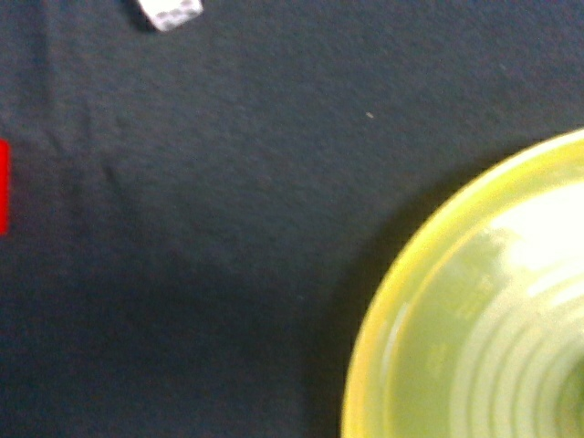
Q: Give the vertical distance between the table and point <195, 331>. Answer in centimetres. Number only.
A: 0.0
